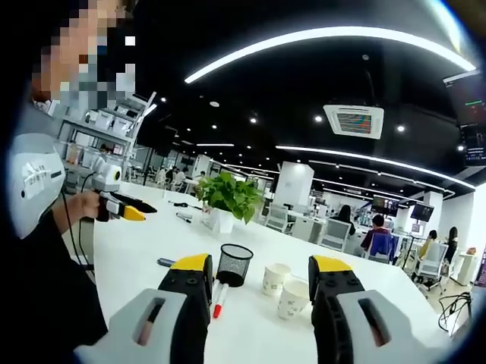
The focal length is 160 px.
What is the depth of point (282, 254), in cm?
73.5
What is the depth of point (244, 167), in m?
5.123
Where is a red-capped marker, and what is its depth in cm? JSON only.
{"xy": [218, 307], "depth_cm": 25.1}
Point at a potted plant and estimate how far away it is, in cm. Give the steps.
Position in the image: (230, 197)
Edge pixels: (220, 173), (239, 219)
Size in pixels = √((239 - 220)² + (219 - 173)²) = 50 px
Physical size ≈ 25.6 cm
Depth = focal length × physical size / size in pixels = 160 × 25.6 / 50 = 81.9 cm
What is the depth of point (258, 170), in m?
5.173
